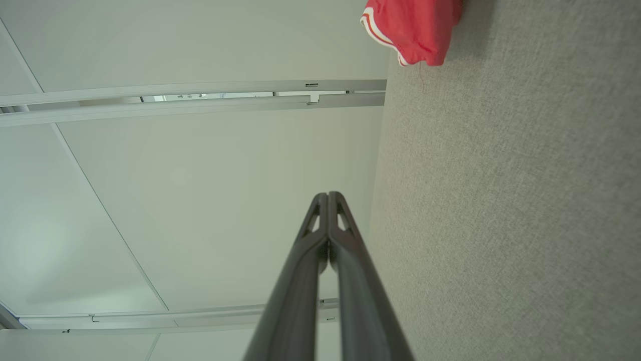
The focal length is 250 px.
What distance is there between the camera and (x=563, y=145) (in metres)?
0.126

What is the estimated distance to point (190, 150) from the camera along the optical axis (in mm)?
762

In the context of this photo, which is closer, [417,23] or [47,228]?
[417,23]

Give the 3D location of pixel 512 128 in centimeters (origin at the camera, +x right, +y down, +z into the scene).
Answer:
(12.3, -3.2, 15.6)

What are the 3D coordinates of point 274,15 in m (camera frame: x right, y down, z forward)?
(-0.115, -0.412, 0.613)

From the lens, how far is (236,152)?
0.780 meters

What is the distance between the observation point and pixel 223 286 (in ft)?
3.573

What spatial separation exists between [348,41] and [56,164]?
984 mm

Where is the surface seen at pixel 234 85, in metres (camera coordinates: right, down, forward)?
(-0.242, -0.263, 0.690)

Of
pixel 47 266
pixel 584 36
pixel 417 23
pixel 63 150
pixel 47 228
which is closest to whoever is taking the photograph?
pixel 584 36

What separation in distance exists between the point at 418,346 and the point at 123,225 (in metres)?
1.033

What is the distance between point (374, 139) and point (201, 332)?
4.035ft

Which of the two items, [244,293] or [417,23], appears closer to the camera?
[417,23]

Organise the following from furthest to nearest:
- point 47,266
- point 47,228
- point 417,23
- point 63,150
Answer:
point 47,266
point 47,228
point 63,150
point 417,23

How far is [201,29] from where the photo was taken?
0.618 m

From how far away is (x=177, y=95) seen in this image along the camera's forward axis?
0.682 metres

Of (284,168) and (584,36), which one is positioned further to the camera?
(284,168)

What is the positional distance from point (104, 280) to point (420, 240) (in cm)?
135.5

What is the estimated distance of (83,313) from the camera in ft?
3.830

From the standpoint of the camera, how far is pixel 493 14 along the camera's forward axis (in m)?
0.162

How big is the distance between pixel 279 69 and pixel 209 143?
12.11 inches

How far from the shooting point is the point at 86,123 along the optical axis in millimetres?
695

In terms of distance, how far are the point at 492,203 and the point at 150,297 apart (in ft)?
4.592
